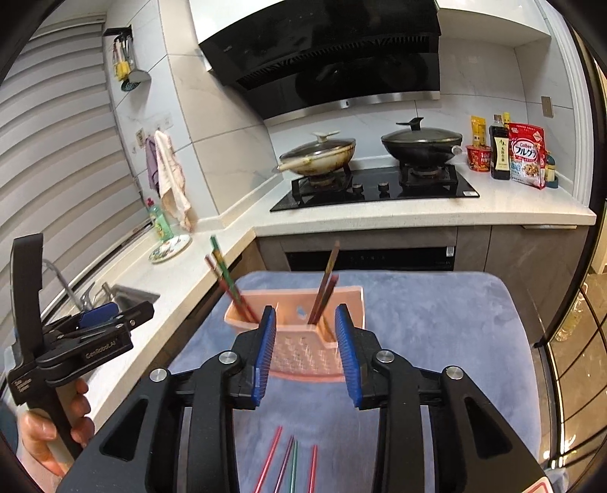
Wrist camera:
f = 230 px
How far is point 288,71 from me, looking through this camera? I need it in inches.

30.9 inches

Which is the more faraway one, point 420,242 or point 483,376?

point 420,242

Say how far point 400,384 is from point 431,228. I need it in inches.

26.1 inches

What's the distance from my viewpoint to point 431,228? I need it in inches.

24.3 inches

